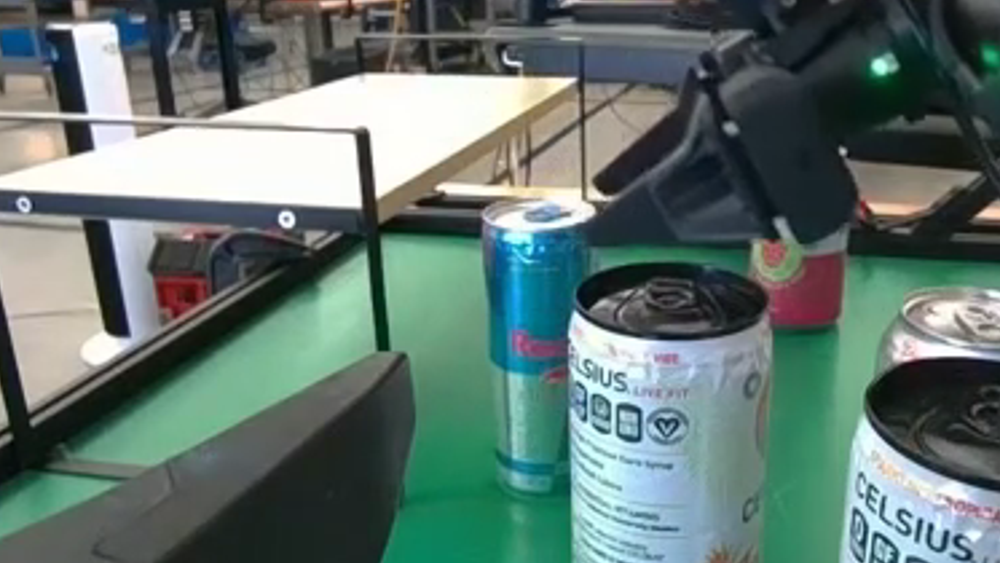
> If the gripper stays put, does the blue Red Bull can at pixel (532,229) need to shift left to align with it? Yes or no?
No
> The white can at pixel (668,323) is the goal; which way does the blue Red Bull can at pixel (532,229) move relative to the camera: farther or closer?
Closer
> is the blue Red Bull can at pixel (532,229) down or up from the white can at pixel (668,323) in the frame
Up
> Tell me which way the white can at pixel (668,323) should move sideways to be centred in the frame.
Left
